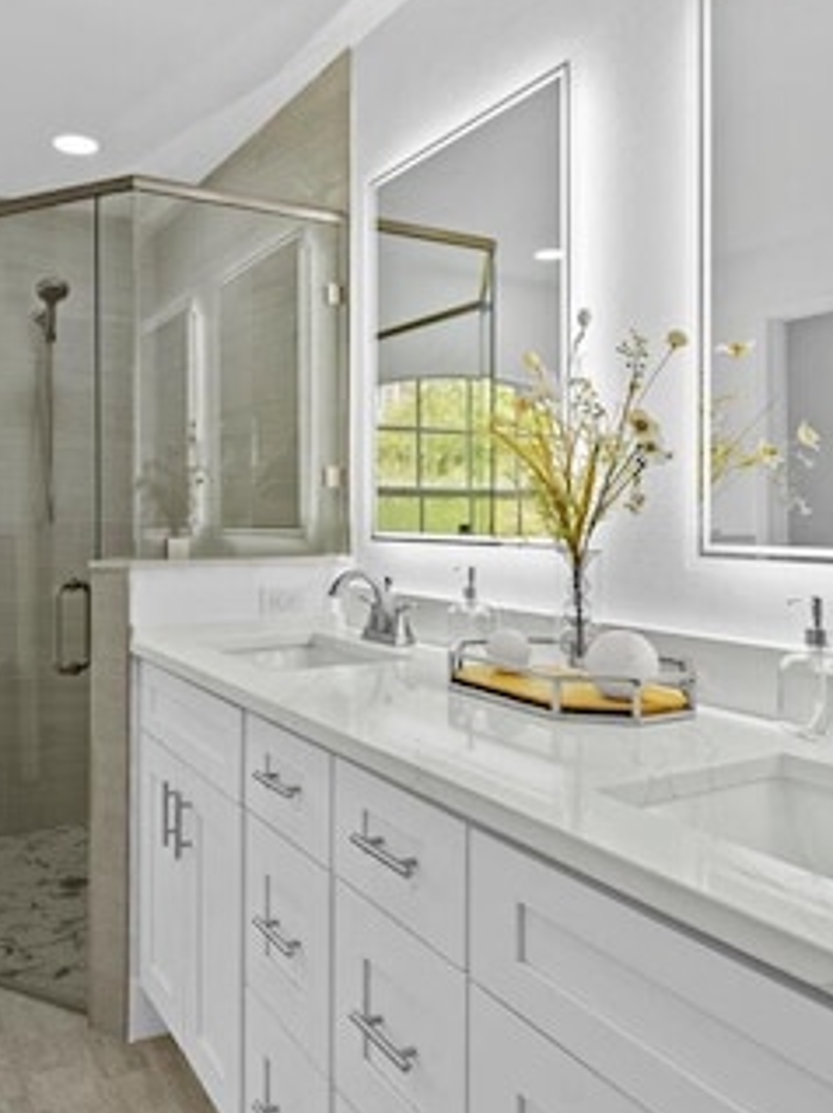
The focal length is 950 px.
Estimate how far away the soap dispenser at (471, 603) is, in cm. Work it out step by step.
Opposite edges: (471, 565), (471, 640)
Physical span ≈ 15.4 cm
Span in pixels = 640 - 565 = 75 px
Distance from the camera = focal length * physical span / span in pixels = 950 * 15.4 / 75 = 195.1 cm
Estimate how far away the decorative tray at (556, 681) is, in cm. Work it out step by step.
Opposite edges: (447, 673), (694, 695)
Physical span ≈ 36.6 cm
Span in pixels = sqrt((694 - 447)^2 + (695 - 673)^2) = 248 px
Distance from the camera = focal length * physical span / span in pixels = 950 * 36.6 / 248 = 140.2 cm
